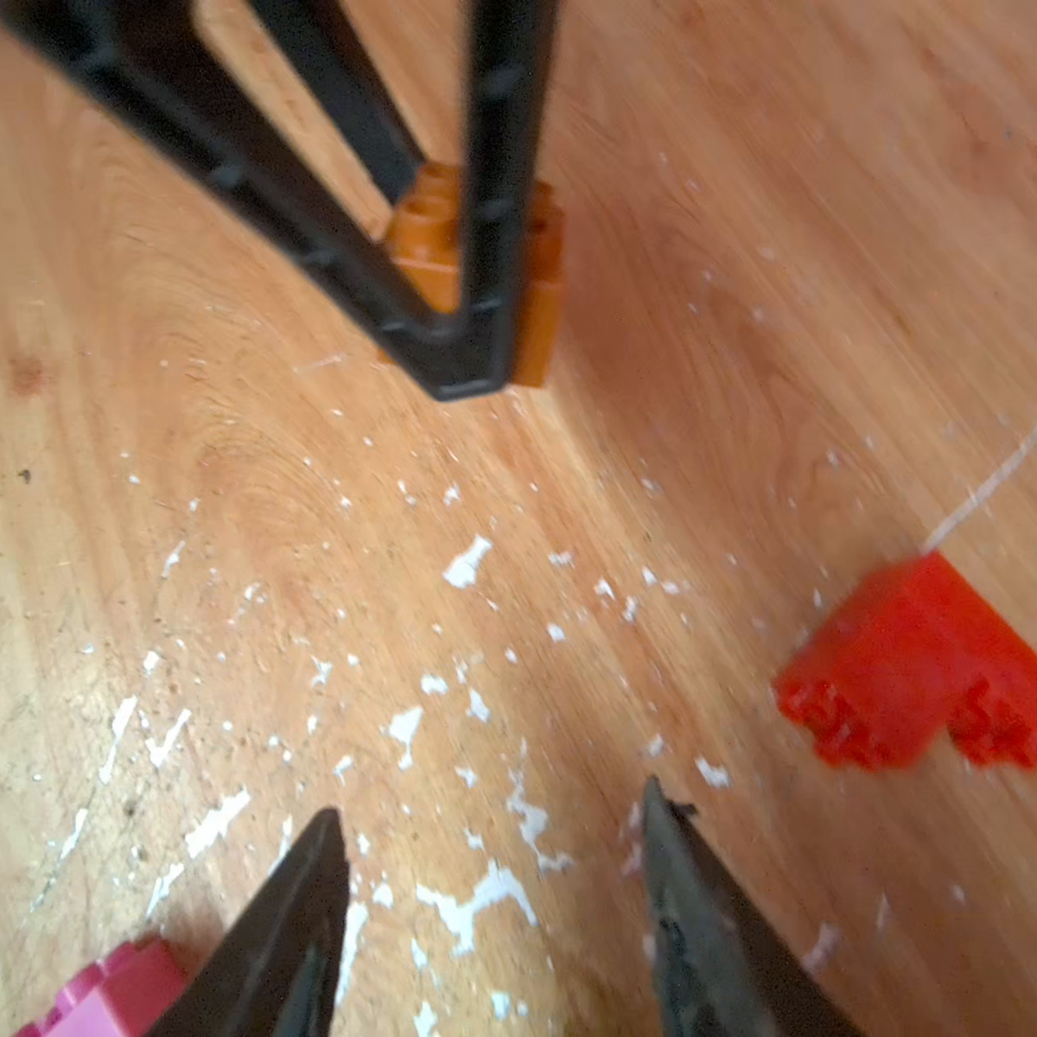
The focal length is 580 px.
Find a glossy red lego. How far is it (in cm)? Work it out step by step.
Location: (913, 664)
Edge pixels: (869, 768), (1012, 629)
Span in the image = √((1012 − 869)² + (768 − 629)²) = 199 px
Real span ≈ 6.2 cm
Distance = focal length × real span / span in the image = 580 × 6.2 / 199 = 18.1 cm
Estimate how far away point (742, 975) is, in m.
0.062
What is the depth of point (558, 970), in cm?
16.8
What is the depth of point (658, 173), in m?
0.270
